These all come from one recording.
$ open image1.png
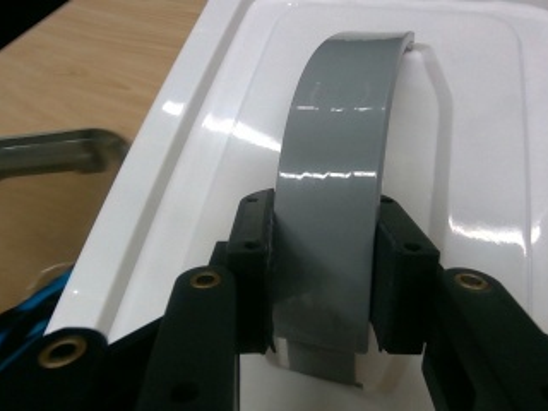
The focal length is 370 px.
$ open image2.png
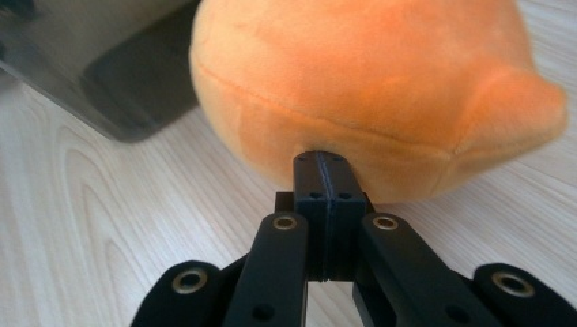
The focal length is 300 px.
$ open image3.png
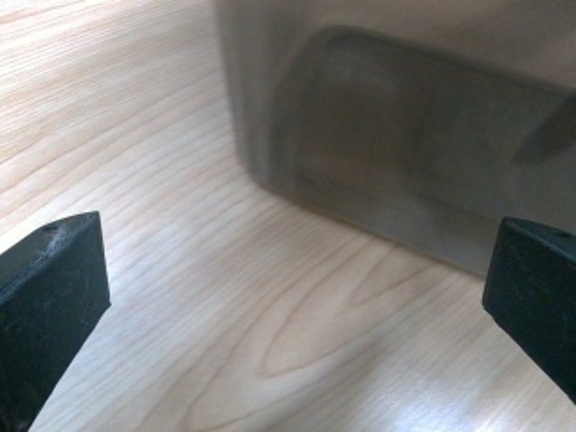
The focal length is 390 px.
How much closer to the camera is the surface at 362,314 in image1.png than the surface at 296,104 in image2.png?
2.1 centimeters
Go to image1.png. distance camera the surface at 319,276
9.3 centimeters
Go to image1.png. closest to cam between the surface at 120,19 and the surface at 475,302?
the surface at 475,302
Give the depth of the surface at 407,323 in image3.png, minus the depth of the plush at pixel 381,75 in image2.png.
2.3 centimeters
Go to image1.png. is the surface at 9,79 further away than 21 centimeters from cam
yes
